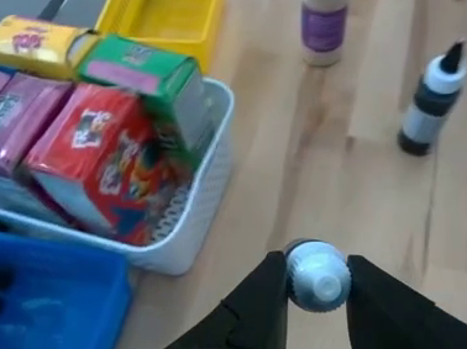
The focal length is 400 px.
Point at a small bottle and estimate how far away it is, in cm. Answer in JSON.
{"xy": [326, 56], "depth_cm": 42.0}
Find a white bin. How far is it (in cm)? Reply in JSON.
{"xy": [167, 257], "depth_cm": 27.3}
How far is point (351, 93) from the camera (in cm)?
41.4
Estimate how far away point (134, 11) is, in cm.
44.3
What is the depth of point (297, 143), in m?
0.39
